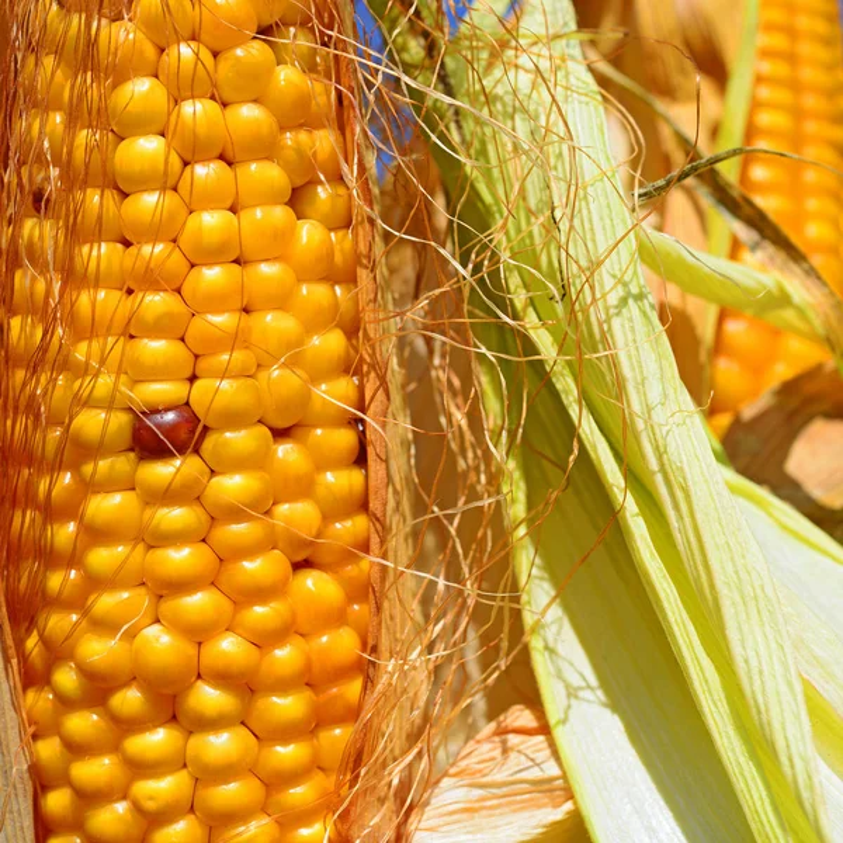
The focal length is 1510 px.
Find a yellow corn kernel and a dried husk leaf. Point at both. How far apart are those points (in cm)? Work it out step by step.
Yellow corn kernel: at (197, 613), depth ~ 17.2 cm
Dried husk leaf: at (503, 788), depth ~ 19.6 cm
Offset in the image plane ~ 4.5 cm
Depth offset = 19.6 - 17.2 = 2.4 cm
Straight-line distance = sqrt(offset in the image plane**2 + depth offset**2) = sqrt(4.5**2 + 2.4**2) = 5.1 cm
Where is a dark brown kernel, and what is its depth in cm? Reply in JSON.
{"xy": [166, 433], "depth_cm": 17.2}
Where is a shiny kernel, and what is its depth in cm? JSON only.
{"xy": [255, 576], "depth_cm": 17.4}
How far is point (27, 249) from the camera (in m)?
0.18
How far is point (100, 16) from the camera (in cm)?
17.3
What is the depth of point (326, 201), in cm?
18.1
